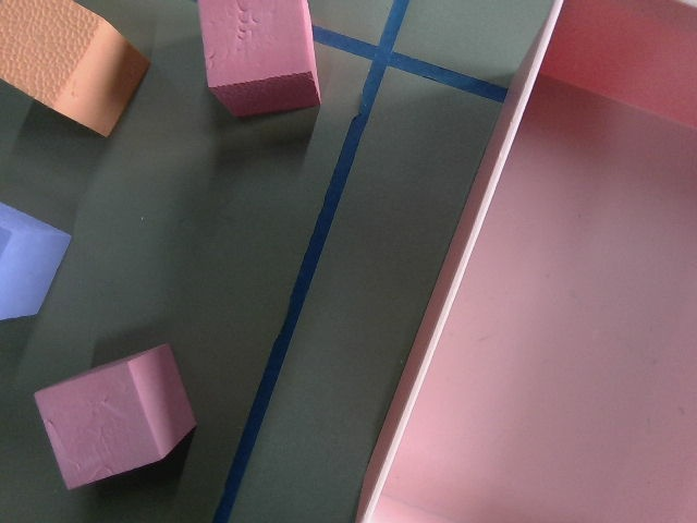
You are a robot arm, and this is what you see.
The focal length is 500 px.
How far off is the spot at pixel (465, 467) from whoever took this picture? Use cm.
33.1 cm, roughly.
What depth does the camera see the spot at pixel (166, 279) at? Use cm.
34.2 cm.
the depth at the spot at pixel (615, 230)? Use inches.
Somewhere near 13.0 in.
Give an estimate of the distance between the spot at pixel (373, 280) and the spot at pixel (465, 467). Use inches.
approx 5.4 in
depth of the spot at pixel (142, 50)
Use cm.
About 34.3 cm.
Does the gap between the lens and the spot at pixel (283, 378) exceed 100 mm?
Yes
